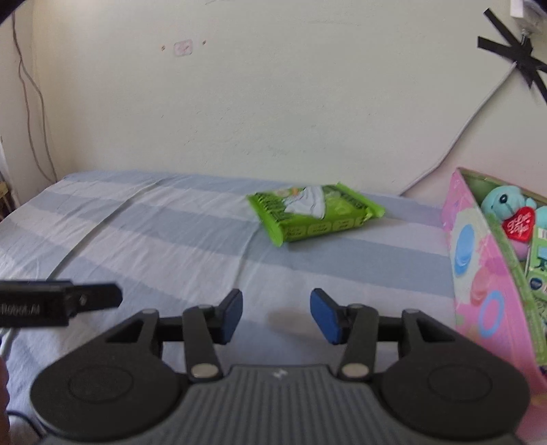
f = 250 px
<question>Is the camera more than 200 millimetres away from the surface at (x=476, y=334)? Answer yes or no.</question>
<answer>no</answer>
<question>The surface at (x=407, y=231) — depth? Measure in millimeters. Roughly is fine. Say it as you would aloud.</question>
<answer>two hundred fifty-nine millimetres</answer>
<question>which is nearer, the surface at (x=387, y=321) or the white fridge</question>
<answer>no white fridge in this image</answer>
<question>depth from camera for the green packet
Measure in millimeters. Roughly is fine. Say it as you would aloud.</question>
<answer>two hundred forty-six millimetres</answer>
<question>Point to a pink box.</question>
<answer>(x=485, y=274)</answer>
